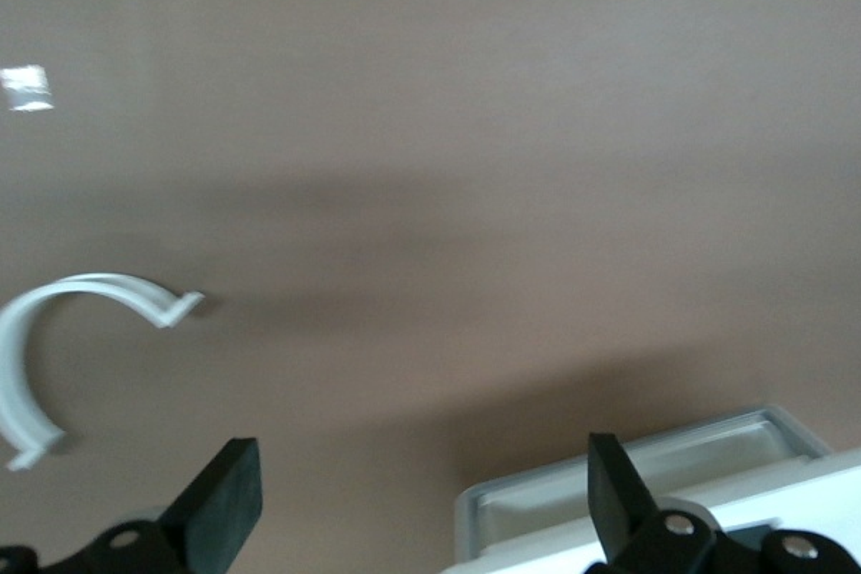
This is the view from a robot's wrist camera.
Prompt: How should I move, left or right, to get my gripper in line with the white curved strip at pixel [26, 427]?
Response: left

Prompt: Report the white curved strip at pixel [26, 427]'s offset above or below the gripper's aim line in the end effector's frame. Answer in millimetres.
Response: 114 mm down

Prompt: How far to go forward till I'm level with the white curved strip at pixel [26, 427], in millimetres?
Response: approximately 266 mm

